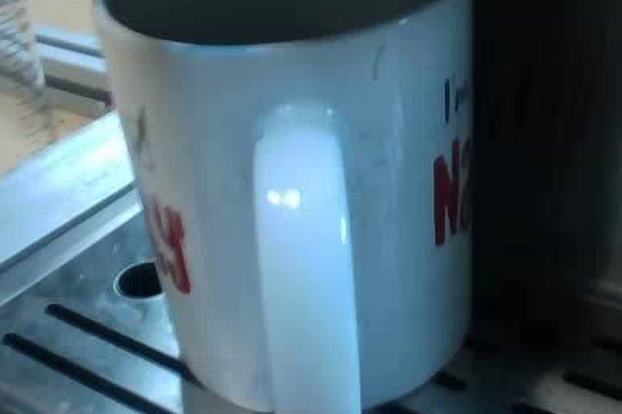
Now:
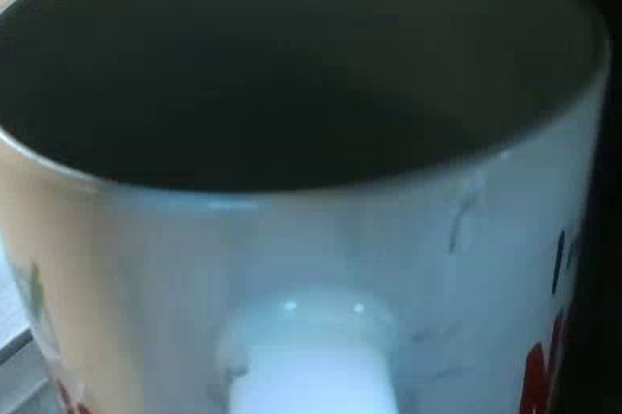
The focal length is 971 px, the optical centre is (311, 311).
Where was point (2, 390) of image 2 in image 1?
[68, 245]
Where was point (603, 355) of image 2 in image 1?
[497, 221]
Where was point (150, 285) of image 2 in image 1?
[185, 93]
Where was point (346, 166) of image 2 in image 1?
hidden
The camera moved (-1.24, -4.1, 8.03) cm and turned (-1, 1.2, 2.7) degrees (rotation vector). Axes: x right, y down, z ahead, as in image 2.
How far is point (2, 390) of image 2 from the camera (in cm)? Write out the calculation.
Match in image 1: (68, 245)
Lens distortion: small
Without the rotation = (68, 245) rotated by (1, -1.2, -2.7) degrees = (43, 240)
Parallax in y = 240 - 390 = -150 px
Pixels from centre = 240 - 311 = -71 px
Depth = (focal length * move down - pixels from centre * move ahead) / parallax = (971 * (-4.1) - (-71) * 8.03) / (-150) = (-3981.1 - (-570.13)) / (-150) = -3410.97 / (-150) = 22.7 cm
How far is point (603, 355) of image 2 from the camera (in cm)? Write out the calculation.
Match in image 1: (497, 221)
Lens distortion: small
Without the rotation = (497, 221) rotated by (1, -1.2, -2.7) degrees = (471, 196)
Parallax in y = 196 - 355 = -159 px
Pixels from centre = 196 - 311 = -115 px
Depth = (focal length * move down - pixels from centre * move ahead) / parallax = (971 * (-4.1) - (-115) * 8.03) / (-159) = (-3981.1 - (-923.45)) / (-159) = -3057.65 / (-159) = 19.2 cm
